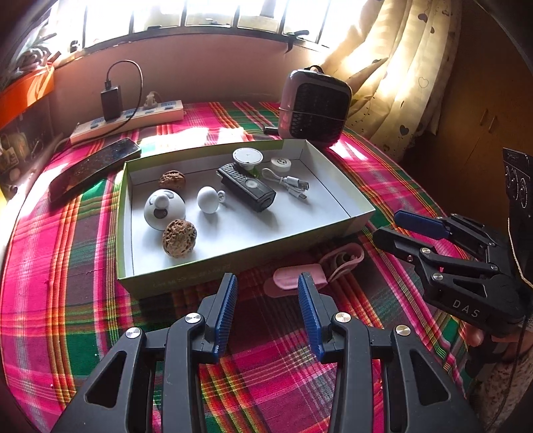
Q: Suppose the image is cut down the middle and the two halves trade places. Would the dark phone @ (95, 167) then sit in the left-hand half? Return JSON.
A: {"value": "no"}
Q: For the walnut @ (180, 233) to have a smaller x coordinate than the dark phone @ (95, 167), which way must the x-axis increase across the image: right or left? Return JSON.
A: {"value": "left"}
